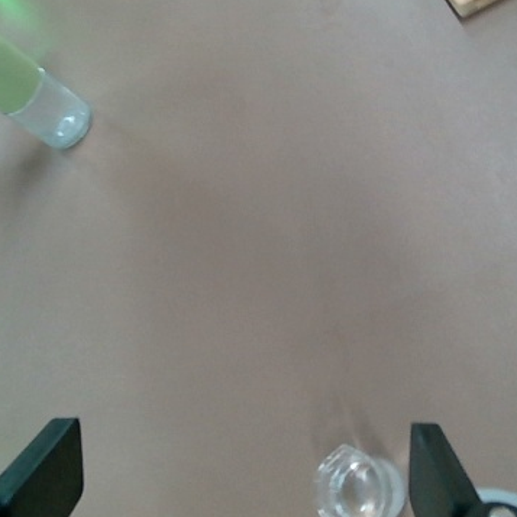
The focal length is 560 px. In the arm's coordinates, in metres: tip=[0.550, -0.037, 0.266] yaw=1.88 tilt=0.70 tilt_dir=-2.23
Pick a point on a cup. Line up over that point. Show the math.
Cup: pixel (359, 487)
Where the gripper would land: (440, 465)
Error right in the picture ≈ -0.052 m
Error up in the picture ≈ -0.013 m
Picture right, in the arm's axes = (cos(yaw), sin(yaw)) = (cos(1.88), sin(1.88)) = (-0.304, 0.953)
Picture up, in the arm's axes = (-sin(yaw), cos(yaw)) = (-0.953, -0.304)
Move = error right × picture right + error up × picture up = -0.052 × (-0.304, 0.953) + (-0.013) × (-0.953, -0.304) = (0.028, -0.046) m
Target = tip + move = (0.550, -0.037) + (0.028, -0.046) = (0.578, -0.083) m
Distance to move = √(0.028² + (-0.046)²) = 0.054 m
Lined up before the move (within 0.02 m)? 0.054 ≥ 0.02, so no
